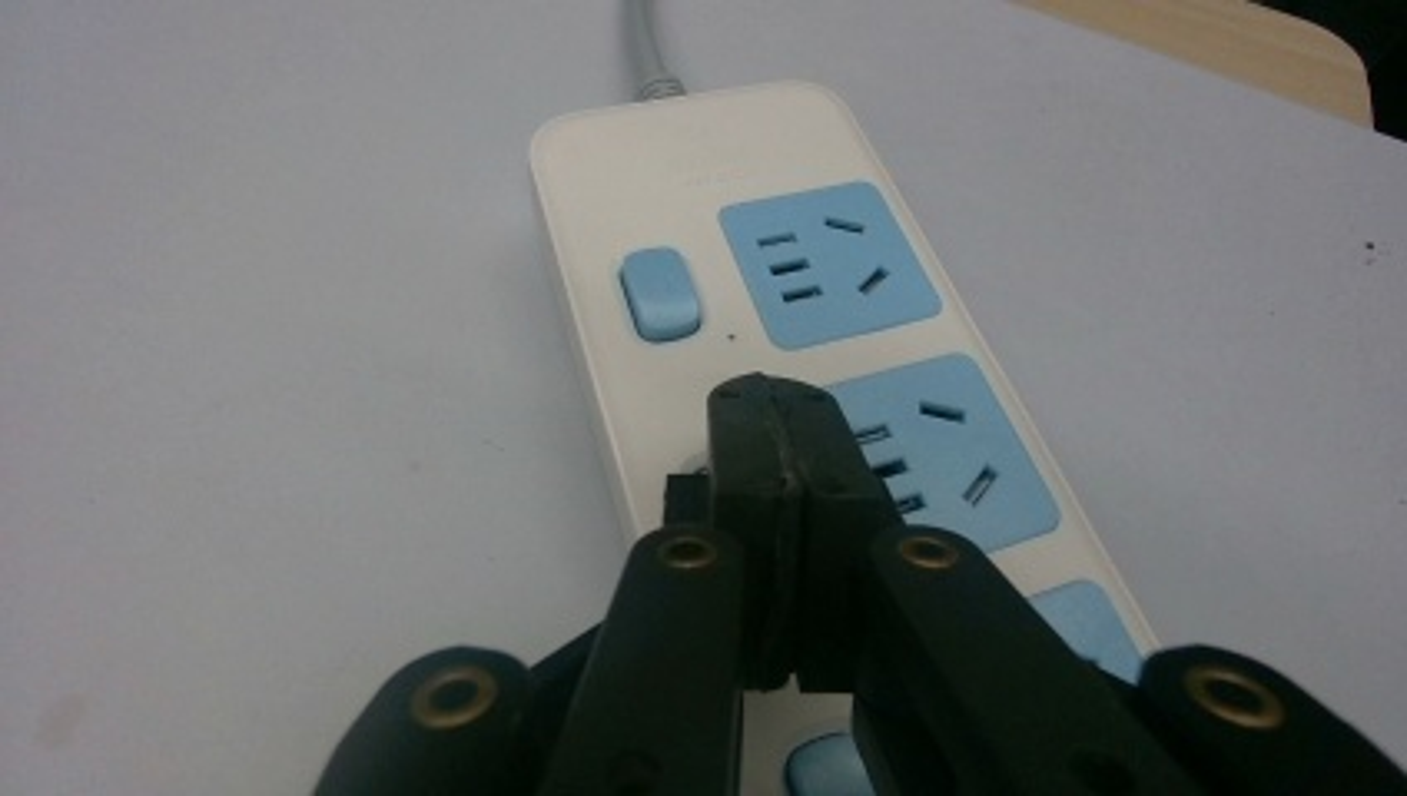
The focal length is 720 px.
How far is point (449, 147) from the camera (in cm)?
18.3
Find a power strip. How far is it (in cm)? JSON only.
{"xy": [748, 260], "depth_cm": 13.4}
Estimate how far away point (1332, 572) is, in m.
0.146
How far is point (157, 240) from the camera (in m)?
0.161
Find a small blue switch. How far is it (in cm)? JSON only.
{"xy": [662, 296], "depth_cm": 12.5}
